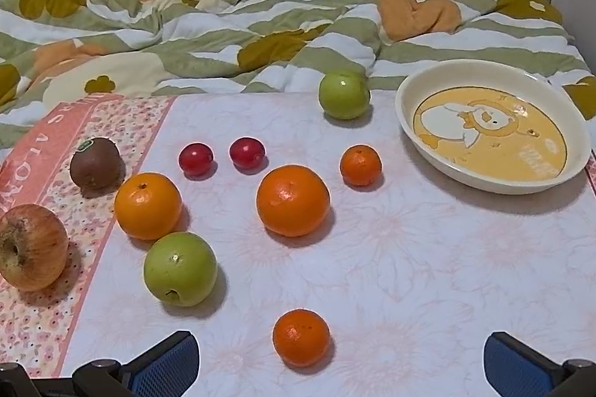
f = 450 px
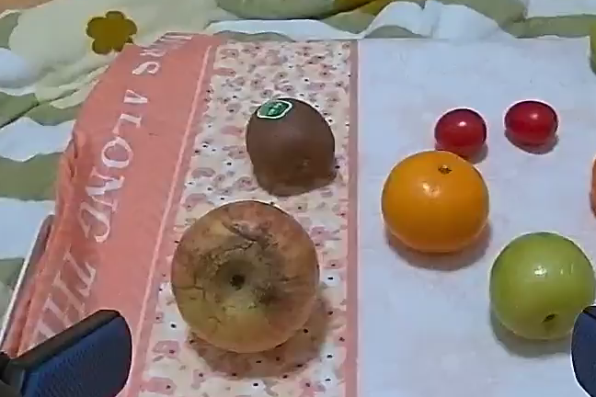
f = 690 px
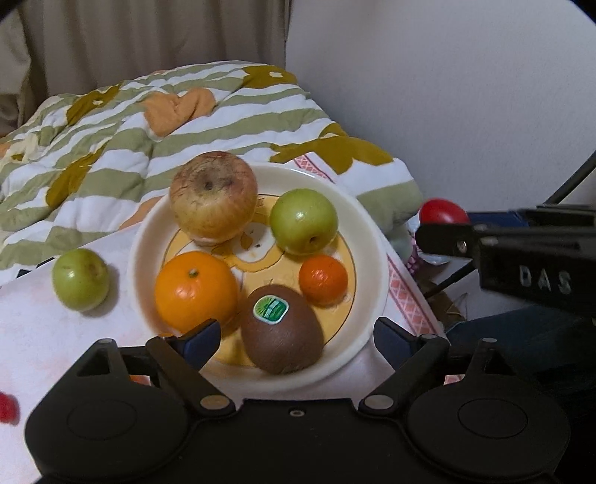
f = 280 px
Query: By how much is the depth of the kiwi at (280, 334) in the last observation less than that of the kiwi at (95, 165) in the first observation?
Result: 221 mm.
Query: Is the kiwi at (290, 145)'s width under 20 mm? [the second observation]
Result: No.
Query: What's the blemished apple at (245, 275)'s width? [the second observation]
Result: 70 mm.
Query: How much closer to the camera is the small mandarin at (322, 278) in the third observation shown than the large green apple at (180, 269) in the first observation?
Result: 99 mm.
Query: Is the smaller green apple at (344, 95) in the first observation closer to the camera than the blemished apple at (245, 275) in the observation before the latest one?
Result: No.
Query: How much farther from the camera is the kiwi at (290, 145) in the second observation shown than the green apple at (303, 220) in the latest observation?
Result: 198 mm.
